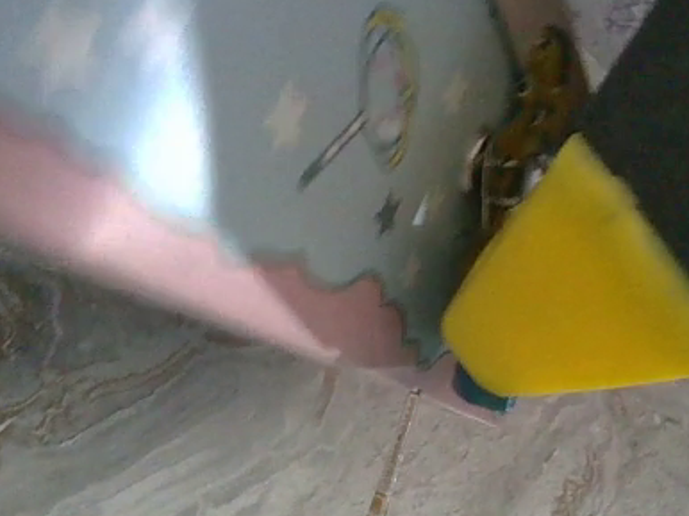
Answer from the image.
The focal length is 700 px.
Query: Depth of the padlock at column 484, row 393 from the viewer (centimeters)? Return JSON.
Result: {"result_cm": 11.3}
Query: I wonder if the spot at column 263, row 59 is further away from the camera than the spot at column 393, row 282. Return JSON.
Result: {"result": false}
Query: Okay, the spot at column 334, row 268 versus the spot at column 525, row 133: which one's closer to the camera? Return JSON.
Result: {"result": "spot at column 334, row 268"}
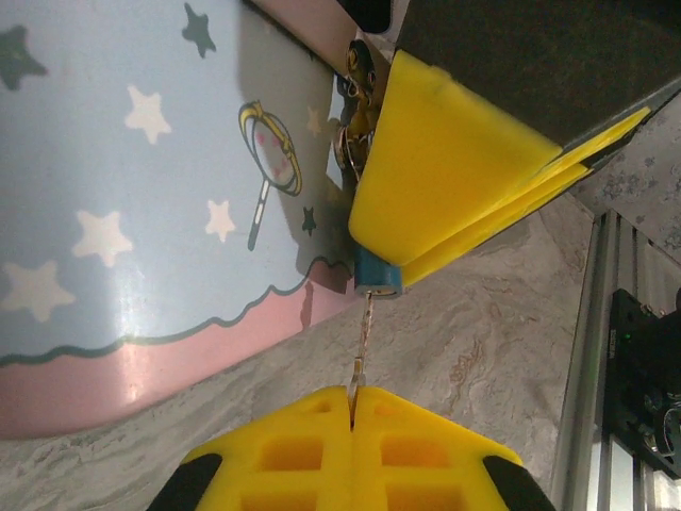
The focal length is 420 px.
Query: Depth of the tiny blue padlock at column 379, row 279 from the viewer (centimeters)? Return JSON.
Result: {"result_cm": 9.0}
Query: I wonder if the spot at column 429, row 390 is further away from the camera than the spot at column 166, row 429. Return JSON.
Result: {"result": true}
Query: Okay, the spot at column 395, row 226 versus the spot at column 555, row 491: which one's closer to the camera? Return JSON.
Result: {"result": "spot at column 395, row 226"}
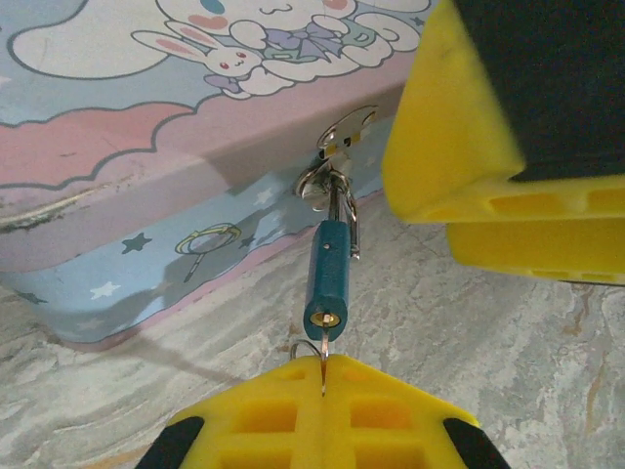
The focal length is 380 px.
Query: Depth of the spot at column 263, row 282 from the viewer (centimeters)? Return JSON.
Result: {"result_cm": 14.3}
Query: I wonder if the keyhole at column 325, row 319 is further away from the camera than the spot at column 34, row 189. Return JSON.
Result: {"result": true}
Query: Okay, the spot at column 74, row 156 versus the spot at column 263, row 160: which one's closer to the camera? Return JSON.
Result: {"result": "spot at column 74, row 156"}
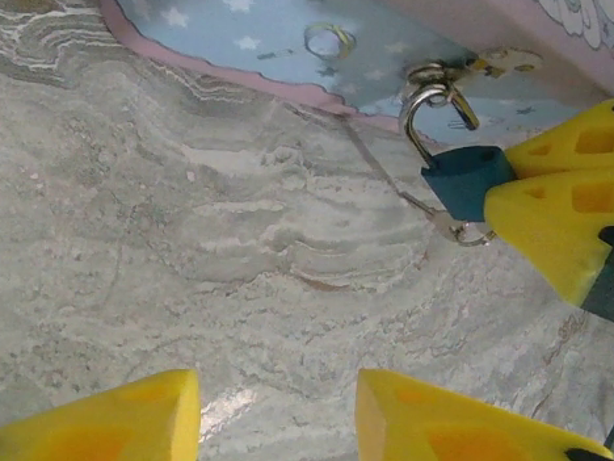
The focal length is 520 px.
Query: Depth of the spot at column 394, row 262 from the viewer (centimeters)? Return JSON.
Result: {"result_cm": 20.2}
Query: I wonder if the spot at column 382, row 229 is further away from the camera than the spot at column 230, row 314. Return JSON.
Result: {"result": true}
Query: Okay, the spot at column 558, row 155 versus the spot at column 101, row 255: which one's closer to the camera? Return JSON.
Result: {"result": "spot at column 101, row 255"}
